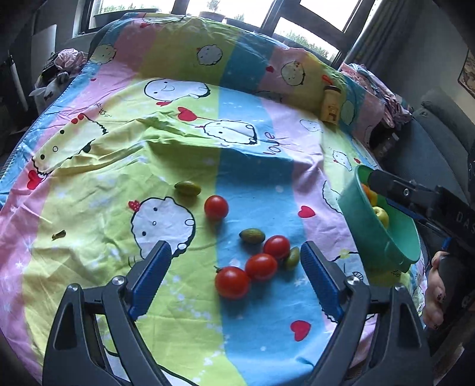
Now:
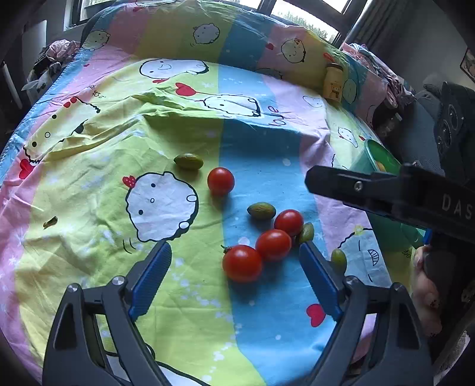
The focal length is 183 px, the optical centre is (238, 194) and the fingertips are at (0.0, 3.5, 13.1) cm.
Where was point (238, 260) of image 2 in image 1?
[228, 280]
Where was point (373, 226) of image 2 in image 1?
[358, 249]
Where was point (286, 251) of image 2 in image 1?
[272, 273]
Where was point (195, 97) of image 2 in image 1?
[195, 122]
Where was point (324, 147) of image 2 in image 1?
[316, 174]
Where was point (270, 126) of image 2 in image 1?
[265, 154]
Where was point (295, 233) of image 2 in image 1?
[282, 257]
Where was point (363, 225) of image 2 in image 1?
[349, 249]
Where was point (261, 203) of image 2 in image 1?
[251, 229]
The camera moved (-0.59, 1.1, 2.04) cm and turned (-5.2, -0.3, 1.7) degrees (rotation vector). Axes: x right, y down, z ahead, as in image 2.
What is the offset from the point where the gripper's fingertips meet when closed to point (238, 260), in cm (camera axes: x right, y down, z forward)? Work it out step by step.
Same point in image 1: (228, 280)
Lens distortion: small
With the camera's turn undone = (228, 280) rotated by (5.2, 0.3, -1.7) degrees = (232, 261)
Parallax in x = 232 - 238 = -6 px, too small to triangulate
Depth by eye ~ 13.3 cm
Right of the camera ~ 0.0 cm
Down from the camera ~ 5.1 cm
Offset = (right, down, depth) - fingertips = (0.0, 5.1, 13.3) - (0.0, 3.5, 13.1) = (0.0, 1.6, 0.2) cm
Between the fingers? maybe
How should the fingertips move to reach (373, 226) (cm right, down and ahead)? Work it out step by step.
Same point in image 1: (358, 249)
Lens distortion: too large to triangulate
Depth by eye ~ 19.4 cm
Right of the camera ~ 18.1 cm
Down from the camera ~ 4.3 cm
Offset = (right, down, depth) - fingertips = (18.1, 4.3, 19.4) - (0.0, 3.5, 13.1) = (18.1, 0.8, 6.3) cm
Between the fingers? no
